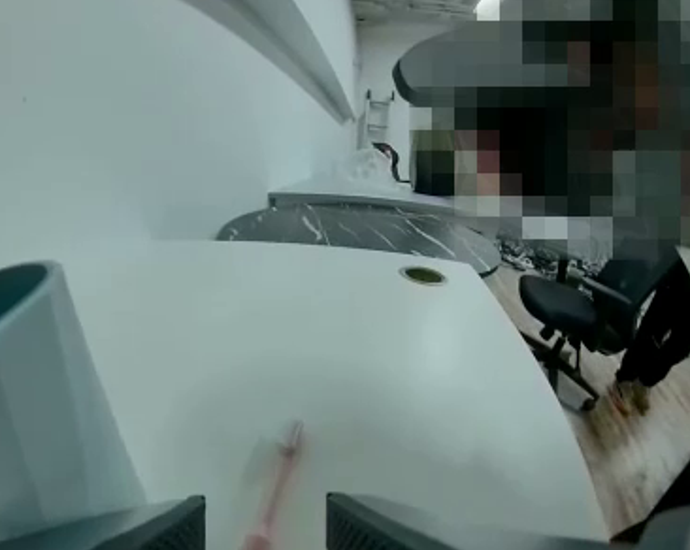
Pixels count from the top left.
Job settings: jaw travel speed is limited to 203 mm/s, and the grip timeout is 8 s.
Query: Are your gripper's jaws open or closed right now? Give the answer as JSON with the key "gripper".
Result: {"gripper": "open"}
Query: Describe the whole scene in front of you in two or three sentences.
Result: A white table fills most of the view, with a light blue container on the left and a thin pink object, which looks like a toothbrush, lying near the gripper. Beyond it is a dark surface with white marble-like veins, and a black office chair stands on a wood-look floor to the right. The walls are white, a ladder stands in the background, and the upper right of the image is pixelated.
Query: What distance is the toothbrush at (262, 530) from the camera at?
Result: 8.8 centimeters
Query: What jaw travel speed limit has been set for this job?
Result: The jaw travel speed is limited to 203 mm/s.
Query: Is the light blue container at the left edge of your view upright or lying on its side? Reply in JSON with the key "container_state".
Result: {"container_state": "upright"}
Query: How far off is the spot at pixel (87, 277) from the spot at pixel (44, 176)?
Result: 17.0 centimeters
